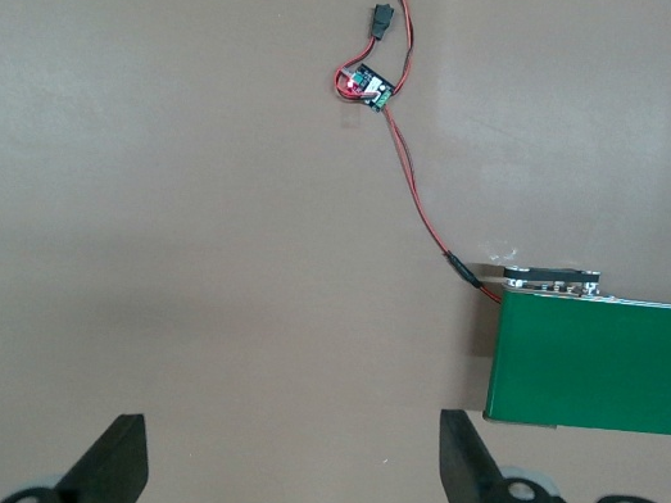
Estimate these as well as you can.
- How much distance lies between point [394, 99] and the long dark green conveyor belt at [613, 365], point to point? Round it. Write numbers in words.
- thirty-nine centimetres
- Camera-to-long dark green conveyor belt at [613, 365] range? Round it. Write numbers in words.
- fifty-six centimetres
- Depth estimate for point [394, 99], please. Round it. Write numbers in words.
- fifty-eight centimetres
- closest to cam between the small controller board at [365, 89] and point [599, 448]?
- the small controller board at [365, 89]
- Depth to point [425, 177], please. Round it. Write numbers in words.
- sixty centimetres
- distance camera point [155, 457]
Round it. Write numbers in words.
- sixty-four centimetres
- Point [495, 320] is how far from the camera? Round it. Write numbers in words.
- sixty-three centimetres
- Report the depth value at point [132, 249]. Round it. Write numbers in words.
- sixty centimetres
